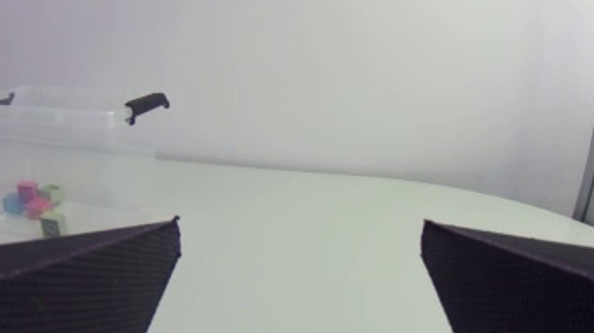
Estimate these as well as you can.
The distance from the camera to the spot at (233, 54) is 28.8 inches.
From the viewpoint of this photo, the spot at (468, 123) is 30.0 inches away.
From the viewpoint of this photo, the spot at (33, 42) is 28.8 inches away.
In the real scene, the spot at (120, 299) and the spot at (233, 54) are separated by 27.8 inches, point to point.
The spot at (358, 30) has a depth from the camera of 27.8 inches.
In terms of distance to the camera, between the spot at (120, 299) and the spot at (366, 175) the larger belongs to the spot at (366, 175).
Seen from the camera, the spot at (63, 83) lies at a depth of 30.1 inches.
